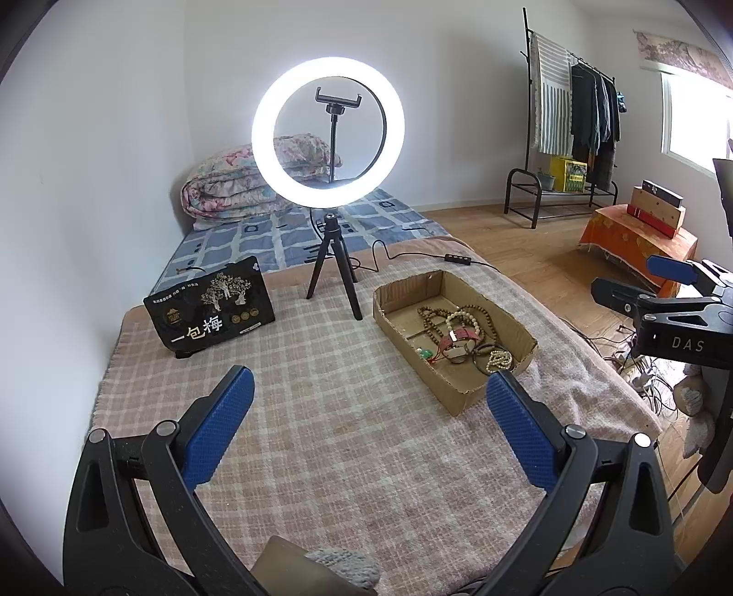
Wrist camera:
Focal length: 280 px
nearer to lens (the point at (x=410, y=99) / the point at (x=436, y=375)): the point at (x=436, y=375)
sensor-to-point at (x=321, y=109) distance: 1.44 m
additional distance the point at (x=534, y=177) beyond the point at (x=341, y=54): 0.32 m
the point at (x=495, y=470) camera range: 0.28 m
